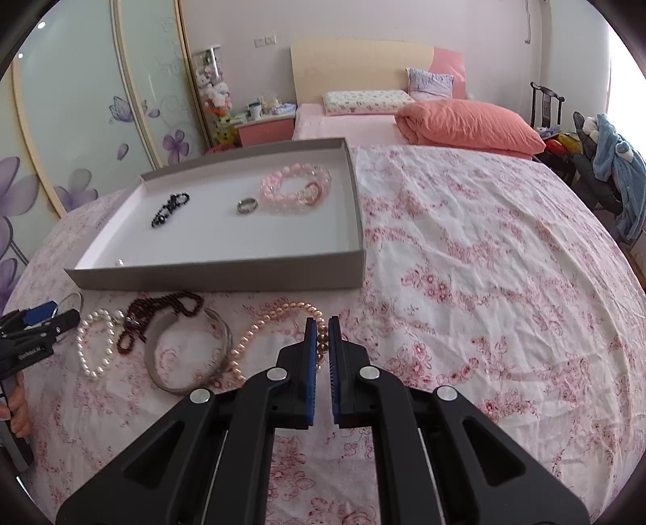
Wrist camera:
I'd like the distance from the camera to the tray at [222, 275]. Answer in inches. 6.1 inches
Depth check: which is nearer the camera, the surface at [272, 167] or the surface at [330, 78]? the surface at [272, 167]
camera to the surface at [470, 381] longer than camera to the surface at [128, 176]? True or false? false
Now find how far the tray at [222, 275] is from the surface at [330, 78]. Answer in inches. 81.5 inches
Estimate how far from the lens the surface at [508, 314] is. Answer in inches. 5.4 inches
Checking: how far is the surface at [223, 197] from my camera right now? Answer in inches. 10.6 inches
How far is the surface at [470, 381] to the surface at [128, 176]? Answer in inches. 63.8 inches
